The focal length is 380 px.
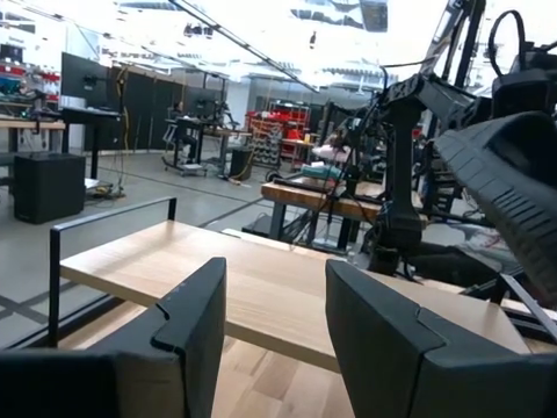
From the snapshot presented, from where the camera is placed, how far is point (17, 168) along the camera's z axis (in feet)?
10.90

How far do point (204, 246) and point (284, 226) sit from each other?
1.75 metres

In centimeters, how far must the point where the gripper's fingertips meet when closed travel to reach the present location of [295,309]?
22.2

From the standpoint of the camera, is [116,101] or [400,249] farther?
[116,101]

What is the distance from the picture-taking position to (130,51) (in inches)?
202.09

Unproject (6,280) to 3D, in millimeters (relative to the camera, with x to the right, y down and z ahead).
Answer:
(-1790, 470, 2308)

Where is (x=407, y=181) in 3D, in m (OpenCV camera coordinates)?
(0.238, -0.050, 0.718)

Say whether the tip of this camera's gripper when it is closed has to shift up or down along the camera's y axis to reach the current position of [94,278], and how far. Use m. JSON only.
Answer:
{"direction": "down", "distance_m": 0.041}

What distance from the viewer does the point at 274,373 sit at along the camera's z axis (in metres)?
0.48

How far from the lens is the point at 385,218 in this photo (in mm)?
727

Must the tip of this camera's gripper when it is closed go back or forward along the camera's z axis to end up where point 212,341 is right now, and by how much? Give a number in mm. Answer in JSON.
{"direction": "back", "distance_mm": 29}

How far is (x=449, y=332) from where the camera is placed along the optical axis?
67mm

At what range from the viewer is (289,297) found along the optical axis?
0.34 metres

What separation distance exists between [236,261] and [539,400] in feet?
1.24

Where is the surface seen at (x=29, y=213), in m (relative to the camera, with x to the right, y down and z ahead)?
(-2.348, 0.038, 3.340)

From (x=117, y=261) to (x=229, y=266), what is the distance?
11.1 centimetres

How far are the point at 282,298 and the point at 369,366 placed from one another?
26.5 cm

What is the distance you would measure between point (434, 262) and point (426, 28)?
4793 mm

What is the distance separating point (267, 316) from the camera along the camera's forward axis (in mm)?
300

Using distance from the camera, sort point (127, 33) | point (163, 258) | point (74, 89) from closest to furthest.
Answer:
point (163, 258) < point (74, 89) < point (127, 33)

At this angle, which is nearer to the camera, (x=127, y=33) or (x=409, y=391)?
(x=409, y=391)

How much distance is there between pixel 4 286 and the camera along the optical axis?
2243 mm

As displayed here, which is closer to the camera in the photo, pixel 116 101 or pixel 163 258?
pixel 163 258

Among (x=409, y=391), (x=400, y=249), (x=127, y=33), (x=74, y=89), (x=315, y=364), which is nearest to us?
(x=409, y=391)

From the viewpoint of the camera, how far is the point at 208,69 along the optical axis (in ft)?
17.14

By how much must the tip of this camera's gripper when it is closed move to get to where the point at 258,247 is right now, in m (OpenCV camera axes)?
(-0.027, 0.029, 0.359)

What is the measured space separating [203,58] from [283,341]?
548.0 cm
